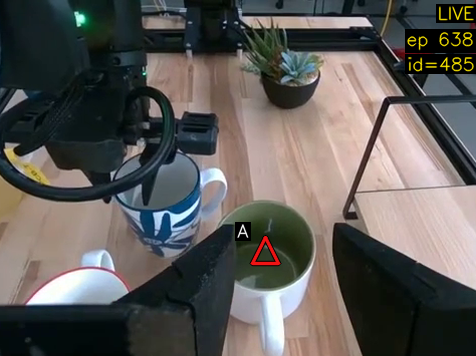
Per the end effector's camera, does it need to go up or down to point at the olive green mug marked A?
down
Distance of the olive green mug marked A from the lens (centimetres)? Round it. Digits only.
38
